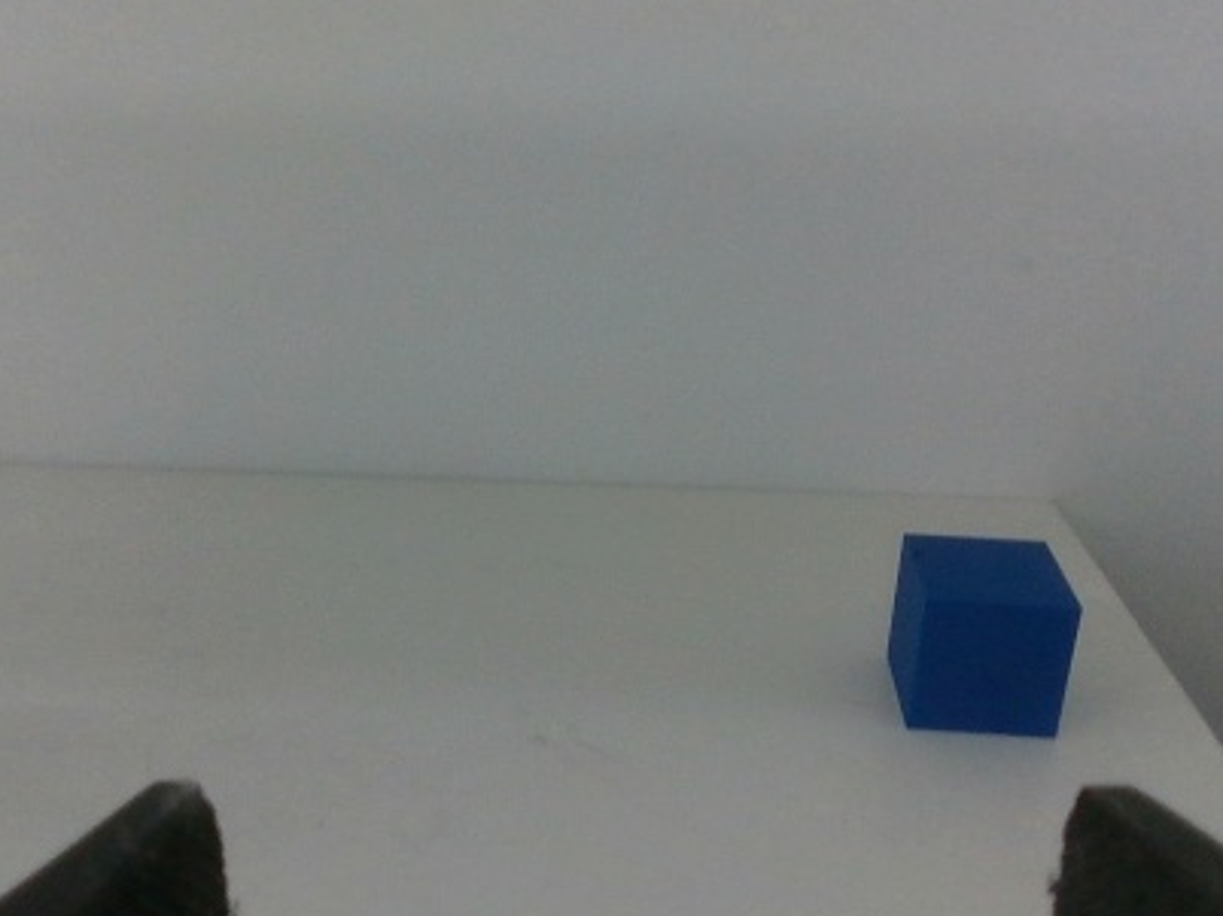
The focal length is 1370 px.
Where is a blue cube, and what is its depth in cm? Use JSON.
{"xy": [984, 637], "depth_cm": 46.7}
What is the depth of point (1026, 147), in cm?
62.9
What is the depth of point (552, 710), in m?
0.487
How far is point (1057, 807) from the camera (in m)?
0.444
